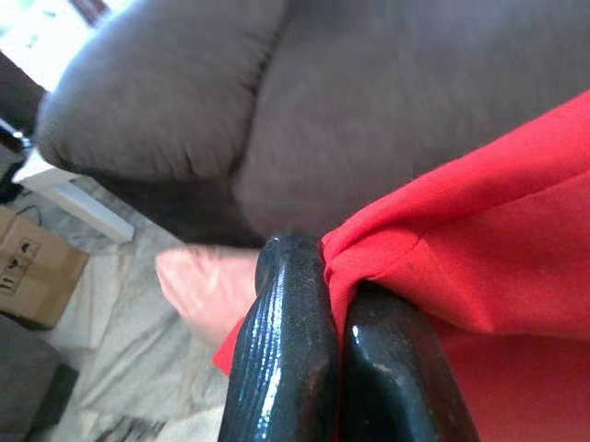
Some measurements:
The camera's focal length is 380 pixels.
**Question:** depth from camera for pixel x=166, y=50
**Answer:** Measured from the camera, pixel x=166, y=50 is 0.468 metres away.

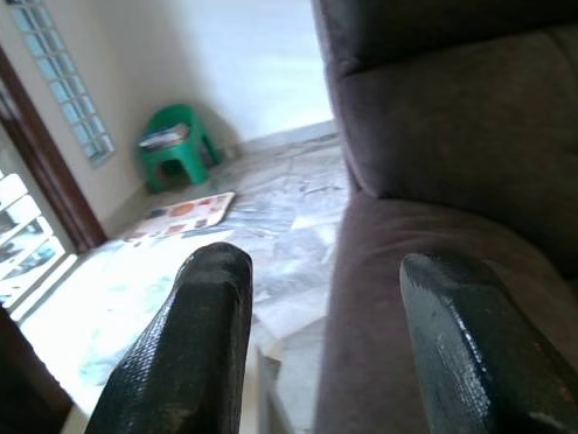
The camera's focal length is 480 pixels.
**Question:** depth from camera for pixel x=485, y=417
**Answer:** Measured from the camera, pixel x=485, y=417 is 0.059 metres away.

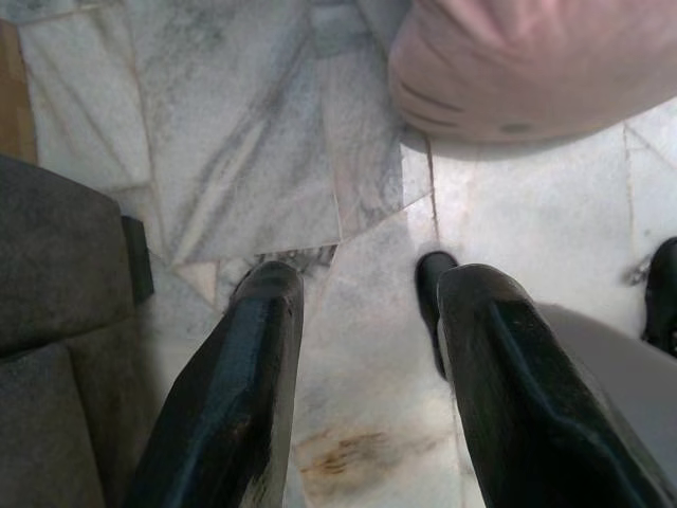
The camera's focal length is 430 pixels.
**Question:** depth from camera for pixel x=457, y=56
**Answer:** Measured from the camera, pixel x=457, y=56 is 0.349 metres away.

